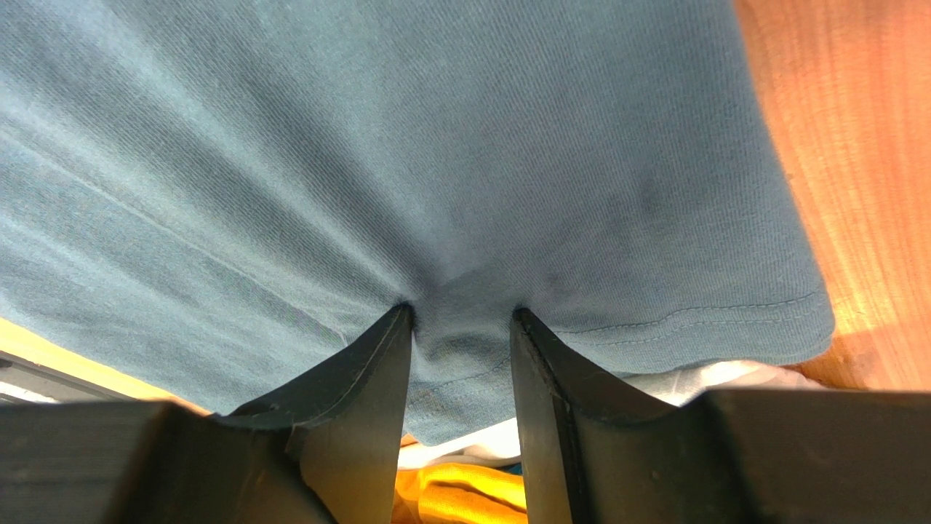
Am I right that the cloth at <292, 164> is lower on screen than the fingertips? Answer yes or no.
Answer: No
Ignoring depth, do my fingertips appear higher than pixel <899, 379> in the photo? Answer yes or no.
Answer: Yes
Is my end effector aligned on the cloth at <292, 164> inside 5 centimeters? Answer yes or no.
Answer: No
